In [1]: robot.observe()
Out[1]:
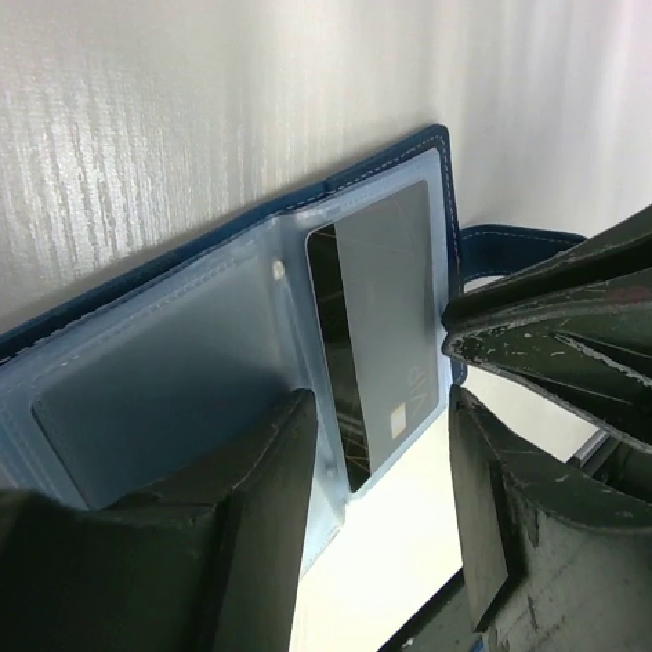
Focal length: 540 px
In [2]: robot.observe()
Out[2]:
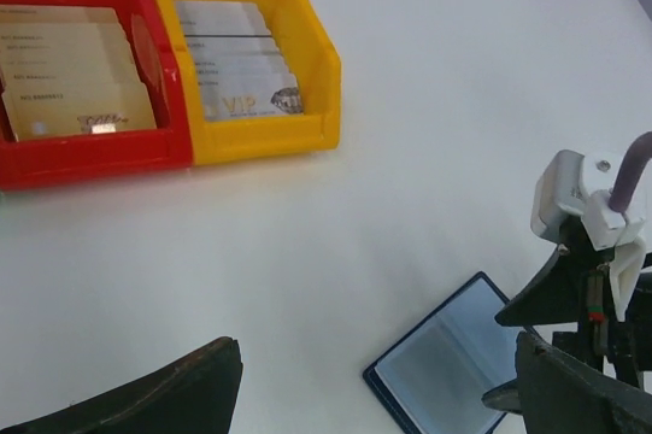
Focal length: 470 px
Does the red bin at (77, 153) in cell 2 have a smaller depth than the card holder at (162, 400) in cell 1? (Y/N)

N.

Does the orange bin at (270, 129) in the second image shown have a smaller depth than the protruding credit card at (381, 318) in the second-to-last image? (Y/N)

N.

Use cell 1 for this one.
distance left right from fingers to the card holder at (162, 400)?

1.8 inches left.

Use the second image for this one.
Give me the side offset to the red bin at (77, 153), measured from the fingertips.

7.7 inches left.

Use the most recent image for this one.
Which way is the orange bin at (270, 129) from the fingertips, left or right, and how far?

3.2 inches left.

